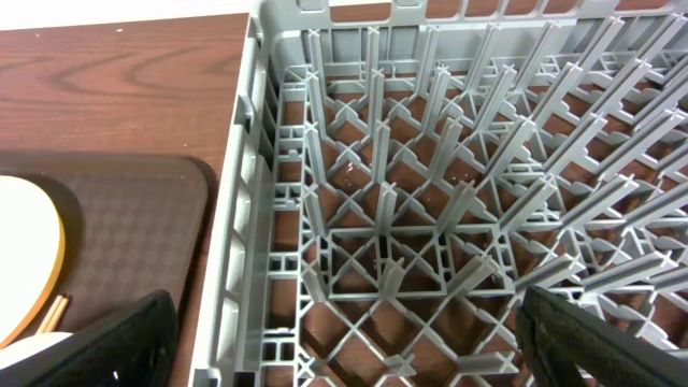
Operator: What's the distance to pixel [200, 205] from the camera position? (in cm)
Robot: about 33.1cm
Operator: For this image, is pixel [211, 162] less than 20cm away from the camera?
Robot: no
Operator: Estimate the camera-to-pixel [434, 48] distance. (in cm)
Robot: about 35.8cm
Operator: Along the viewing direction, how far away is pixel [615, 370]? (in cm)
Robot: about 6.3cm
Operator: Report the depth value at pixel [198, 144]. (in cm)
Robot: about 36.9cm
